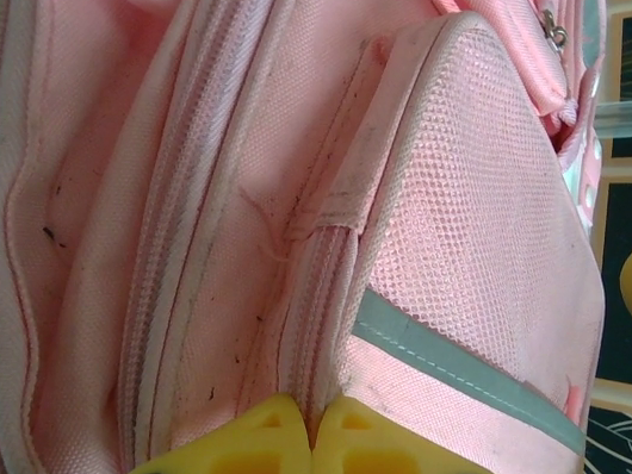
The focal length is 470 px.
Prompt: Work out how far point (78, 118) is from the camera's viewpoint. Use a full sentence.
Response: Measured from the camera, point (78, 118) is 10.4 cm away.

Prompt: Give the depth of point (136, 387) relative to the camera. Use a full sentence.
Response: The camera sees point (136, 387) at a depth of 10.0 cm.

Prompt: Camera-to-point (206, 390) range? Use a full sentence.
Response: In this image, the depth of point (206, 390) is roughly 10.5 cm.

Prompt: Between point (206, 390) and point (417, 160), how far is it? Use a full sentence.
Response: The direct distance between point (417, 160) and point (206, 390) works out to 7.1 cm.

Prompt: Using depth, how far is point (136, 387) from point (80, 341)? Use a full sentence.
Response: The actual distance between point (136, 387) and point (80, 341) is close to 1.6 cm.

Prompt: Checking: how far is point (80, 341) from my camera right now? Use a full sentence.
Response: From where the picture was taken, point (80, 341) is about 10.0 cm away.

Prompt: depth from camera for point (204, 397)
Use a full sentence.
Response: In camera coordinates, point (204, 397) has a depth of 10.5 cm.

